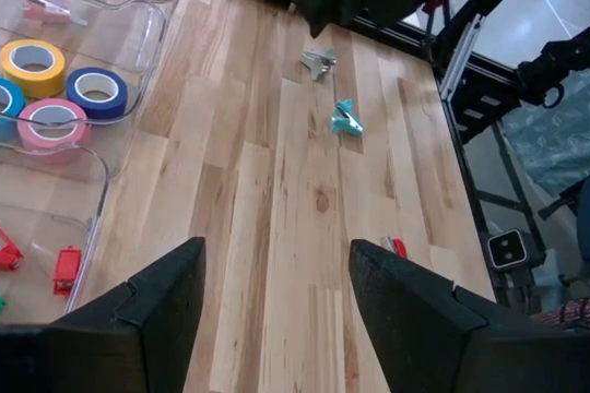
> If I draw an arrow from the tape to the gripper, does it point right or left?
right
> To measure how far the tape is from the gripper, holding the tape's zero end at the tape, which way would the tape run as seen from the camera, left or right?
right
